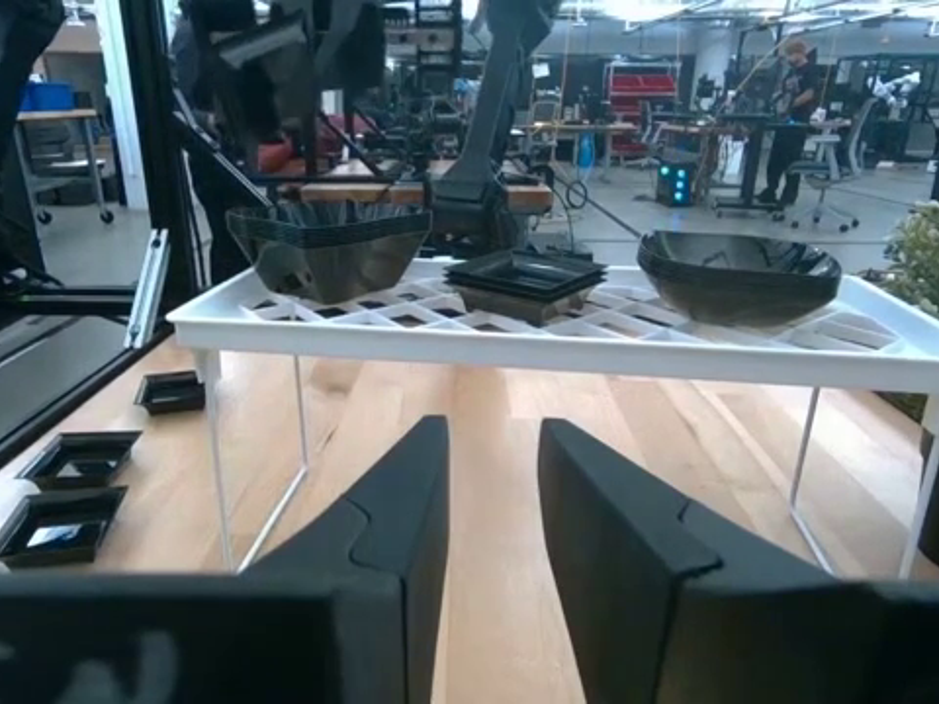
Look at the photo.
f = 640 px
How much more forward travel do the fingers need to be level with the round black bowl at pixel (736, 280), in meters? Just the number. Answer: 0.183
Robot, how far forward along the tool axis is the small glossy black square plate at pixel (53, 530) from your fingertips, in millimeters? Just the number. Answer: 213
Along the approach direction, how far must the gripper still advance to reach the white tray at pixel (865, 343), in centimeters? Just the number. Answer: 17.3
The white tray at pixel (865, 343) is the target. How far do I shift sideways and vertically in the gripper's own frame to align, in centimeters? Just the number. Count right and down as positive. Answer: +18.1, +4.0
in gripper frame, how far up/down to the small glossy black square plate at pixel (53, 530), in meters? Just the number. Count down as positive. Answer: +0.171
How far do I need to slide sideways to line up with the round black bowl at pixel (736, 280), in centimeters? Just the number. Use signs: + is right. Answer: +12.3
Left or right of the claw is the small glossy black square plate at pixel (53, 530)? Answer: left
